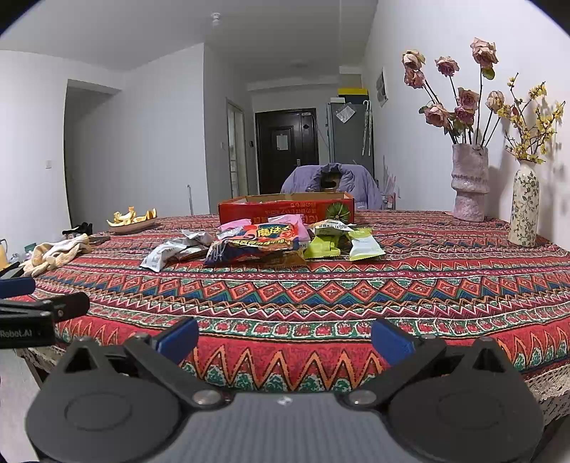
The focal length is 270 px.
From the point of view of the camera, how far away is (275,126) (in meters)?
4.692

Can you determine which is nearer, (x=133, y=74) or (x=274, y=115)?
(x=133, y=74)

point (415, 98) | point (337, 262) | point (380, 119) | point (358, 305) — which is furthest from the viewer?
point (380, 119)

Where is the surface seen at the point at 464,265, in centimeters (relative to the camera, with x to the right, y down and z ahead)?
(27.1, 1.3, 33.7)

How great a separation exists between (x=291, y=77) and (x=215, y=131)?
207.9 cm

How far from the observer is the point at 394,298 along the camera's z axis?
0.267 metres

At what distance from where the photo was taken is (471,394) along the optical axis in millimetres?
47

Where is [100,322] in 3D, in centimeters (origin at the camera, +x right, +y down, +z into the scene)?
(-20.3, 7.1, 23.1)

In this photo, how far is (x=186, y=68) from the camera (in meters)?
2.511

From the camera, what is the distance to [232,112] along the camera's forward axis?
3748 mm

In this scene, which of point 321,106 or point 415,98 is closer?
point 415,98

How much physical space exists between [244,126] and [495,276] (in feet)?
15.284

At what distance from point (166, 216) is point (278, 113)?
9.866 feet

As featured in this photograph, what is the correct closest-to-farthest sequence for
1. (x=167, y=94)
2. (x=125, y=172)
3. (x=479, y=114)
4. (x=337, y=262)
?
1. (x=337, y=262)
2. (x=479, y=114)
3. (x=167, y=94)
4. (x=125, y=172)

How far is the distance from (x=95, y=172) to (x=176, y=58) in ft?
6.739

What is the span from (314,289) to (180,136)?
321.0cm

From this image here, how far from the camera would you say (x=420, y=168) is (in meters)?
1.428

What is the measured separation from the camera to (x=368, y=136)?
2948mm

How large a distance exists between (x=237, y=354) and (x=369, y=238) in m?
0.326

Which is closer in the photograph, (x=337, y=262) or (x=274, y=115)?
(x=337, y=262)

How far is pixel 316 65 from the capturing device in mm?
3454

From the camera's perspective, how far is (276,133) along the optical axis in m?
4.739

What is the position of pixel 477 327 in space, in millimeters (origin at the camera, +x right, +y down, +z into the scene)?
(178, 65, 194)
